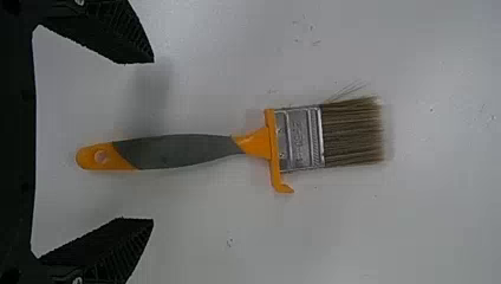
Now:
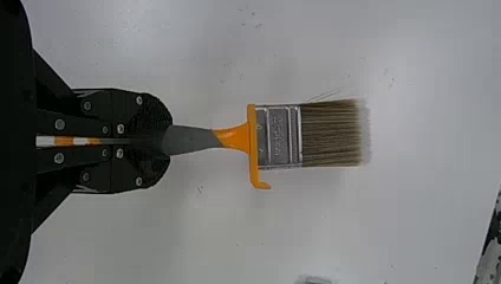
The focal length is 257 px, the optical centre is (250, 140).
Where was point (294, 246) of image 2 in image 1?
out of view
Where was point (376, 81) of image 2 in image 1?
[466, 118]
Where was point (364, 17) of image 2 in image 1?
[458, 33]
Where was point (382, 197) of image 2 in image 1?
[461, 268]
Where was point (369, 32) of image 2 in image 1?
[462, 54]
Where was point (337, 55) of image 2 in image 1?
[416, 82]
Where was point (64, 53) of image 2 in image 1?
[84, 73]
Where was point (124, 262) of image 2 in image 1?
out of view
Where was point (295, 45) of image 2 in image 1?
[363, 69]
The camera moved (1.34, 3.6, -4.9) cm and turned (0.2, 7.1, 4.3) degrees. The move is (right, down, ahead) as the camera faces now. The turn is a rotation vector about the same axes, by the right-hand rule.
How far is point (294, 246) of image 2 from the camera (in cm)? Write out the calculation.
Match in image 1: out of view, so can't triangulate
Depth ~ 27.7 cm
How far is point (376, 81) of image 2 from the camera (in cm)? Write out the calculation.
Match in image 1: (466, 118)
Lens distortion: small
Without the rotation = (466, 118) rotated by (-0.2, -7.1, -4.3) degrees = (415, 107)
Disparity in x = 415 - 376 = 39 px
Pixels from centre = 415 - 250 = 165 px
Depth = (focal length * move right - pixels from centre * move ahead) / disparity = (257 * 1.34 - 165 * (-4.9)) / 39 = (344.38 - (-808.5)) / 39 = 1152.88 / 39 = 29.6 cm
